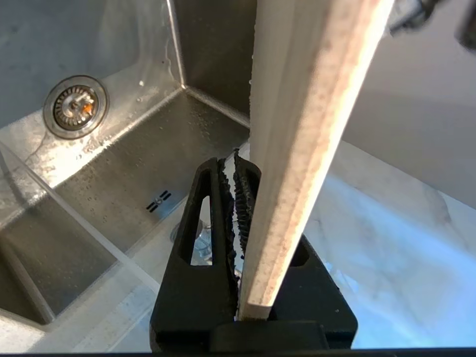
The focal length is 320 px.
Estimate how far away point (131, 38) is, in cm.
54.1
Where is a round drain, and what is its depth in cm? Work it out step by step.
Location: (75, 107)
Edge pixels: (50, 129), (100, 84)
Size in pixels = sqrt((100 - 50)^2 + (129 - 84)^2) = 67 px
Actual size: about 11.5 cm
Distance from the camera = focal length * actual size / size in pixels = 320 * 11.5 / 67 = 54.9 cm
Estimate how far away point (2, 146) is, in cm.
47.9
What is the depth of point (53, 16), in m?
0.434
